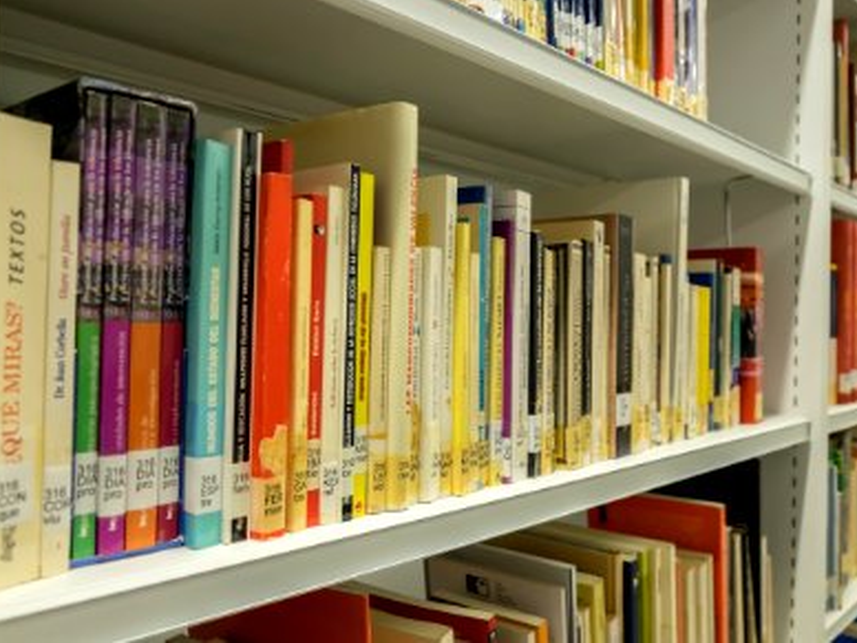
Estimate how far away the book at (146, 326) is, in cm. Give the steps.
Edges: (149, 103), (140, 549)
Real span ≈ 29.1 cm
Apparent span = sqrt((149 - 140)^2 + (549 - 103)^2) = 446 px
Focal length ≈ 830 px
Distance from the camera = focal length * real span / apparent span = 830 * 29.1 / 446 = 54.2 cm
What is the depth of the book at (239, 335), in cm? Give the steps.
Edges: (244, 129), (239, 540)
Real span ≈ 28.6 cm
Apparent span = sqrt((244 - 239)^2 + (540 - 129)^2) = 411 px
Distance from the camera = focal length * real span / apparent span = 830 * 28.6 / 411 = 57.8 cm
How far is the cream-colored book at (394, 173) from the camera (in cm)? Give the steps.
Edges: (278, 127), (402, 507)
Real span ≈ 33.1 cm
Apparent span = sqrt((402 - 278)^2 + (507 - 127)^2) = 400 px
Distance from the camera = focal length * real span / apparent span = 830 * 33.1 / 400 = 68.7 cm
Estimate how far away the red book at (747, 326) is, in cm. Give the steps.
Edges: (732, 247), (743, 424)
Real span ≈ 27.9 cm
Apparent span = sqrt((743 - 732)^2 + (424 - 247)^2) = 177 px
Distance from the camera = focal length * real span / apparent span = 830 * 27.9 / 177 = 130.8 cm
